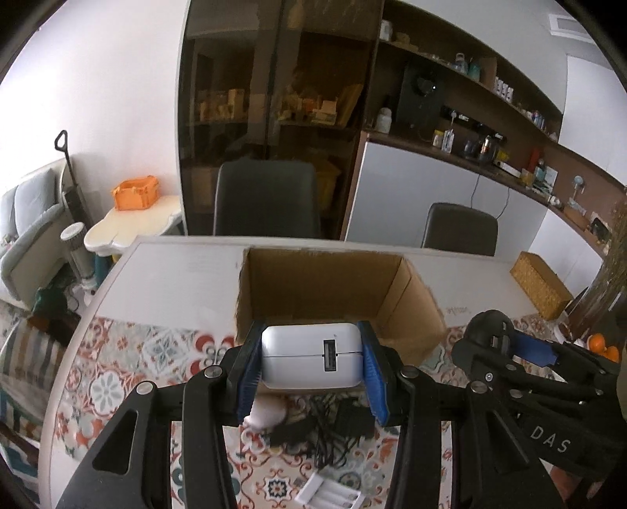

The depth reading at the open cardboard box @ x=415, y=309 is 0.313 m.
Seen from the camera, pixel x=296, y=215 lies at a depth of 0.900 m.
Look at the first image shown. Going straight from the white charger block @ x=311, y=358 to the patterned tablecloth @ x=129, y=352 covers 0.389 m.
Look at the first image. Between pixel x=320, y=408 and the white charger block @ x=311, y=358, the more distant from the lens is pixel x=320, y=408.
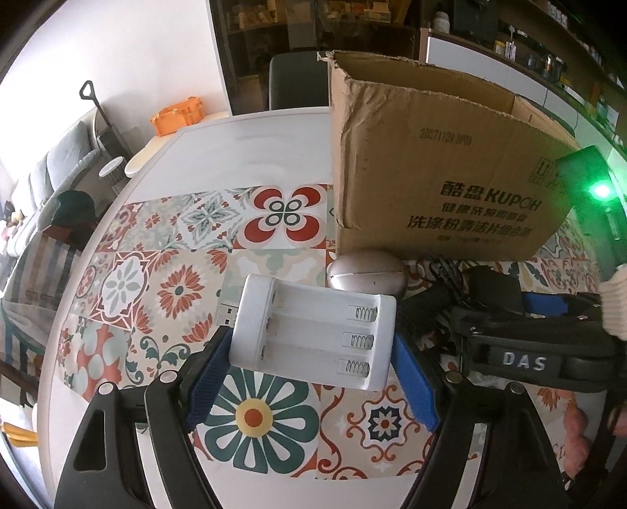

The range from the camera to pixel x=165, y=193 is 0.304 m.
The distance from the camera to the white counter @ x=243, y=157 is 0.336 m.
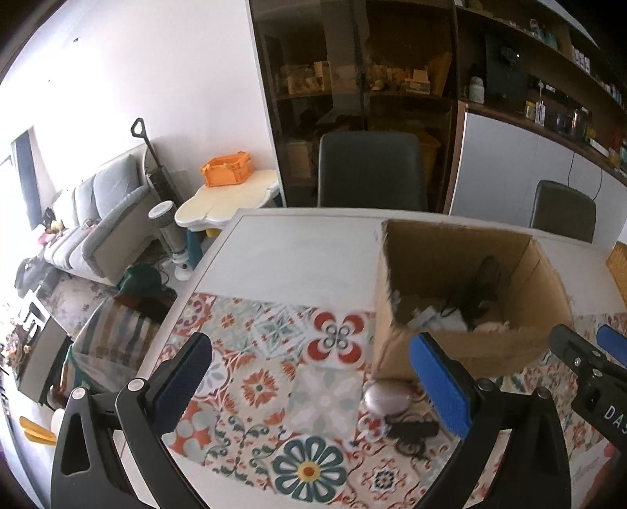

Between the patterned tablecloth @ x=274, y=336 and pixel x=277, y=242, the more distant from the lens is pixel x=277, y=242.
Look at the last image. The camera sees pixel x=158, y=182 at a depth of 1.424 m.
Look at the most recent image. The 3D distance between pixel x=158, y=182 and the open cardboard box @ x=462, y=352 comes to 1.893 m.
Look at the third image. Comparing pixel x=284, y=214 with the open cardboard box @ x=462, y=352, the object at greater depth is pixel x=284, y=214.
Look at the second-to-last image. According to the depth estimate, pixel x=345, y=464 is 0.121 m from the camera.
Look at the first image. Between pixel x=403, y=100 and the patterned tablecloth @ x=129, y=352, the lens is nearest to the patterned tablecloth @ x=129, y=352.
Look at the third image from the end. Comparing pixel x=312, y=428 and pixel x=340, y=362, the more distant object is pixel x=312, y=428.
